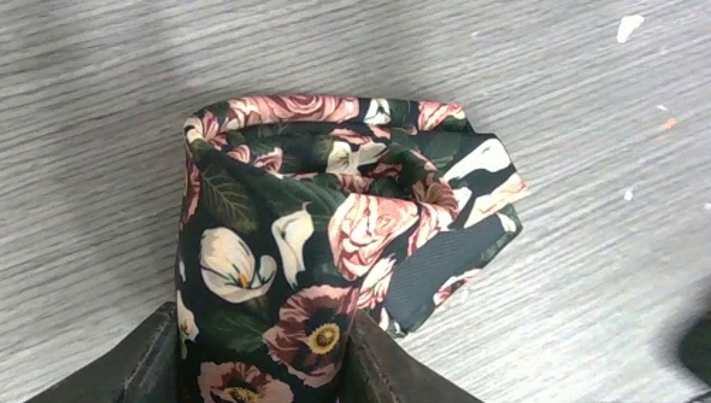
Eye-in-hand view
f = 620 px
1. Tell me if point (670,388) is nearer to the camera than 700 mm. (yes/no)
yes
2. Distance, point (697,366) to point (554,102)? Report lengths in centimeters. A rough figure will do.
~12 cm
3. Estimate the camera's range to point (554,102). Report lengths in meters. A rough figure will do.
Somewhere near 0.22 m.
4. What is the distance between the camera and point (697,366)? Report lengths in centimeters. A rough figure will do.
The depth is 11 cm.
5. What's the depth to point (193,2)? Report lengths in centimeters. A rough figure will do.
It's 15 cm away.
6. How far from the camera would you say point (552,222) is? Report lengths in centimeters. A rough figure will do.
About 23 cm.
